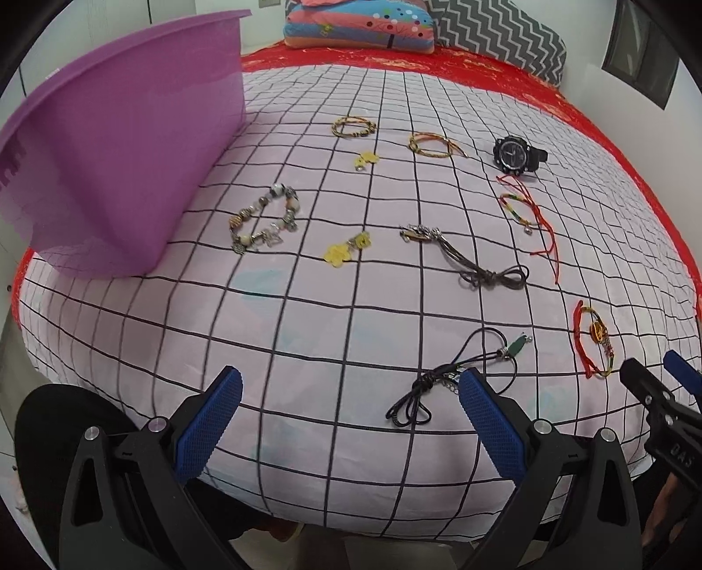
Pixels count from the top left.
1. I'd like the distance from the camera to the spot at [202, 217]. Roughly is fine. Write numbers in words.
twenty-two centimetres
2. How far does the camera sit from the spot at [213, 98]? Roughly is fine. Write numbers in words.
twenty-one centimetres
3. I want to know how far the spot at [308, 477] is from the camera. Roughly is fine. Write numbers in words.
fourteen centimetres
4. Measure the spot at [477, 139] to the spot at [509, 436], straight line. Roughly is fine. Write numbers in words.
forty-one centimetres
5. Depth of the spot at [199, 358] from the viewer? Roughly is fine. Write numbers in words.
sixteen centimetres
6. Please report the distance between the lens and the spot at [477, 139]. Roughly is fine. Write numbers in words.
thirty-three centimetres
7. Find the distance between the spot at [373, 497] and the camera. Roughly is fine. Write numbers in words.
thirteen centimetres
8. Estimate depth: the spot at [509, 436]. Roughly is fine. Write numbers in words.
six centimetres
